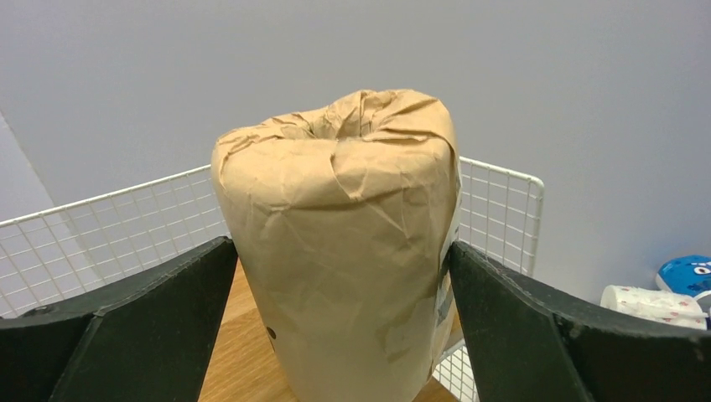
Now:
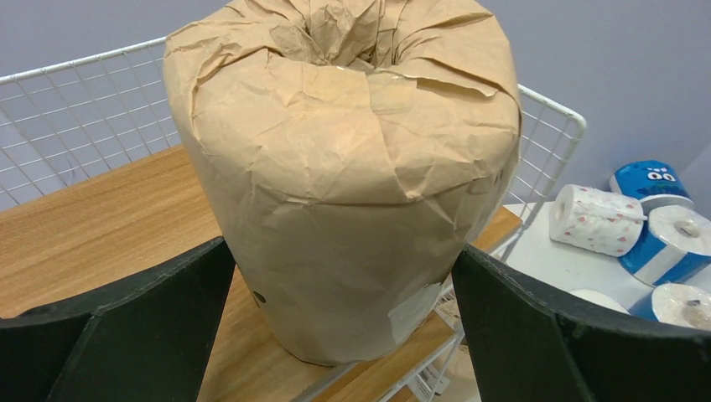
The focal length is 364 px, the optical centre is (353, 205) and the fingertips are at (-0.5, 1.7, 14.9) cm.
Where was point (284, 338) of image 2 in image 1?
[297, 384]
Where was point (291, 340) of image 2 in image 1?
[302, 384]
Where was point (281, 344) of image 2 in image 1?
[294, 395]
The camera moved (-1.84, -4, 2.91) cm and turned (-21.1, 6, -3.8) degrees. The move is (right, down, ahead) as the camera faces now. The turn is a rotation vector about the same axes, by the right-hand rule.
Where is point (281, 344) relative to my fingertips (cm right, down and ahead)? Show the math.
Same point in image 1: (294, 395)
Lens distortion: small
Corrected for the turn = (294, 395) rotated by (21.1, -6, 3.8) degrees = (255, 244)
Parallax in y = 244 - 344 = -100 px
Pixels from centre = 244 - 205 = 39 px
Depth = (focal length * move down - pixels from centre * move ahead) / parallax = (364 * (-4) - 39 * 2.91) / (-100) = (-1456 - 113.49) / (-100) = -1569.49 / (-100) = 15.7 cm
Right of the camera = (x - centre x) * depth / focal length = (281 - 353) * 15.7 / 364 = -3.1 cm
Down from the camera = (y - centre y) * depth / focal length = (344 - 205) * 15.7 / 364 = 6.0 cm
From the fingertips = (right, down, depth) - fingertips = (-3.1, 6.0, 15.7) - (-0.5, 1.7, 14.9) = (-2.6, 4.3, 0.8) cm
If I closed now, would that point be between the fingertips? no
